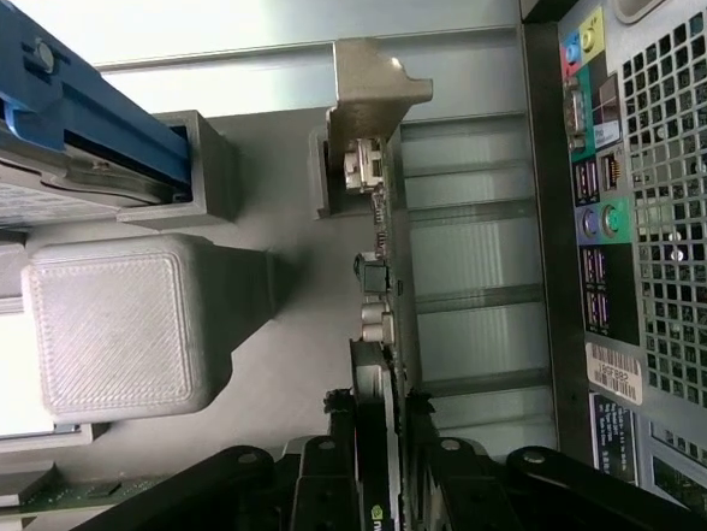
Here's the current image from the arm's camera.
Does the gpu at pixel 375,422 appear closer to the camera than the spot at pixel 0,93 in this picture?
No

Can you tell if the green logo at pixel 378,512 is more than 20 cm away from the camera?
No

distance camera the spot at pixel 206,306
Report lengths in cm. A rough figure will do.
About 8 cm.

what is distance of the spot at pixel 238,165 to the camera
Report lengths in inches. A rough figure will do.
Approximately 8 in.

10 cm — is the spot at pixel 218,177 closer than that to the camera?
No

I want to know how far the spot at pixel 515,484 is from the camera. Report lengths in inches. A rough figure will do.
Depth: 4 in.

